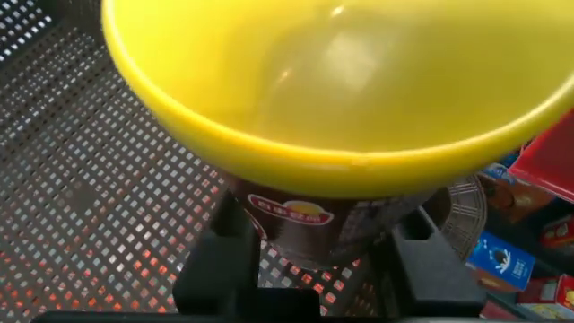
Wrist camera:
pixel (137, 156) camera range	0.294 m
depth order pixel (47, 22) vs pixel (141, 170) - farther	pixel (47, 22)
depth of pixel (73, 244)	0.274 m
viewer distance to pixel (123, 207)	0.280 m
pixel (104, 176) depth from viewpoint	0.291 m
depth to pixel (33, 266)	0.270 m
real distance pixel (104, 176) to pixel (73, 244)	0.069 m
